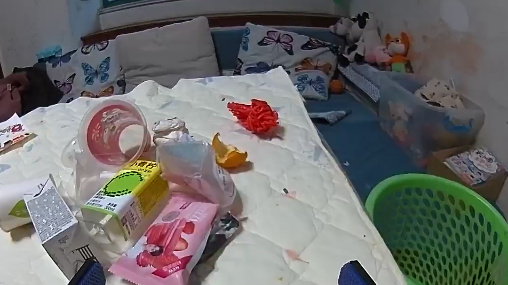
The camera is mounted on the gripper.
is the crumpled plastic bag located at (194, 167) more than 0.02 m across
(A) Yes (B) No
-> A
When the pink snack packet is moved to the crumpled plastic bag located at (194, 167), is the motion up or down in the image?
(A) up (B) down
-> A
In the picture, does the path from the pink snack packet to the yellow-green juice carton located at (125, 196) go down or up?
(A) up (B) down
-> A
